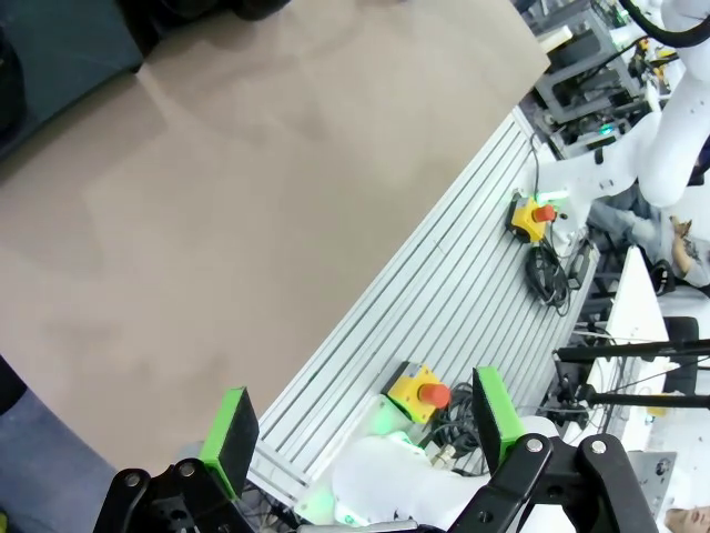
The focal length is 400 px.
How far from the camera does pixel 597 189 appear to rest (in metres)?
0.822

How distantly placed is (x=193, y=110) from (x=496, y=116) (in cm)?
54.6

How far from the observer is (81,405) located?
0.313 meters

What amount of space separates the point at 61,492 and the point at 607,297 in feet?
9.705

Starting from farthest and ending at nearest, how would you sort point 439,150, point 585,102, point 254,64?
point 585,102 → point 439,150 → point 254,64

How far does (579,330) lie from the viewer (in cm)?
102.2

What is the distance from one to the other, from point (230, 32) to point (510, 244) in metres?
0.729

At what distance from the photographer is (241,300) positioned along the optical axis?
1.365 feet

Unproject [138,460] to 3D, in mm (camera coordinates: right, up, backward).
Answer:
(-223, -190, -336)

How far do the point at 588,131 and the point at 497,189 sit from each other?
2313mm

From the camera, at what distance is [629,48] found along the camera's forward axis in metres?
1.660

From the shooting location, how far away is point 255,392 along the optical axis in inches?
16.28

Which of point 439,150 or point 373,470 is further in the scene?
point 439,150

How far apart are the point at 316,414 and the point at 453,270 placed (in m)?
0.383

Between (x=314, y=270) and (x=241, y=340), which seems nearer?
(x=241, y=340)

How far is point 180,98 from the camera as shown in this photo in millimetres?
394

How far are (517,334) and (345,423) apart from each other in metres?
0.473

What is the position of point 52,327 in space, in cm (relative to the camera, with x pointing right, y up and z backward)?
(-29.5, -5.2, -30.7)

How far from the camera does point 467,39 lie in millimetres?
684

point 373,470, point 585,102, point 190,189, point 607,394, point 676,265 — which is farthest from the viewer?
point 585,102

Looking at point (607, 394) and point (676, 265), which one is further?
point (676, 265)

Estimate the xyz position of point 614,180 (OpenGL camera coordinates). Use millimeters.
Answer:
(583, 211, -772)

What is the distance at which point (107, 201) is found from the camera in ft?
1.138
